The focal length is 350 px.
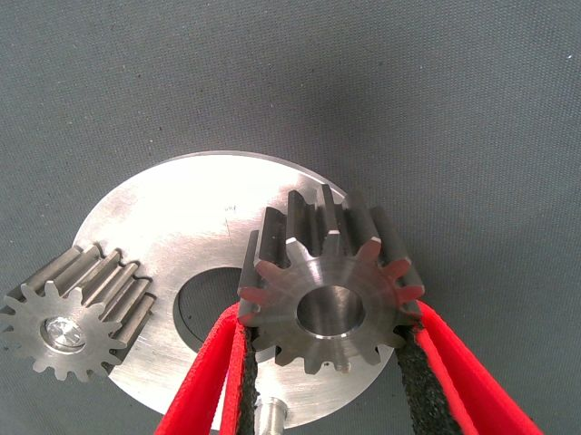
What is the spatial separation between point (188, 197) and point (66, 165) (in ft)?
0.158

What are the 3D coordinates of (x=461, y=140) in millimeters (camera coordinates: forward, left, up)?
(122, -59, 29)

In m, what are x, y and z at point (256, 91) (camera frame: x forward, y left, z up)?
(0.116, 0.012, 0.044)

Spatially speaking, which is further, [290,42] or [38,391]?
[38,391]

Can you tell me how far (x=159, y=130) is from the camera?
122mm

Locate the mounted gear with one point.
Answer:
[76, 312]

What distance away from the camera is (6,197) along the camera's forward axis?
0.132 m

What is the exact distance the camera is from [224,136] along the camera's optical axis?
4.80 inches

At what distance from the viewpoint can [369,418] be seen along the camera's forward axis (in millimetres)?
175

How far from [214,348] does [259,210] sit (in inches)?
2.29

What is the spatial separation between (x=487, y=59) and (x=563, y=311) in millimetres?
112

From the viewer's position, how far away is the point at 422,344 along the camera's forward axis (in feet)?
0.247

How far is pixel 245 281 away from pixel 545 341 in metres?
0.151

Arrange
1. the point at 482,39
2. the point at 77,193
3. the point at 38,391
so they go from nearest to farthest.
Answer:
the point at 482,39
the point at 77,193
the point at 38,391

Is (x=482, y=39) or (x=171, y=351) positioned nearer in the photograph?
(x=482, y=39)

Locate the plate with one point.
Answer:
(172, 217)

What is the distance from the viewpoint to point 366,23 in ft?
0.355

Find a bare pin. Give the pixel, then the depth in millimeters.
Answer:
[269, 414], 155 millimeters

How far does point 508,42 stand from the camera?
0.110 m

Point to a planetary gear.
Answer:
(332, 289)

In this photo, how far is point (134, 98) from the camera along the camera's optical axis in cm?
11.8
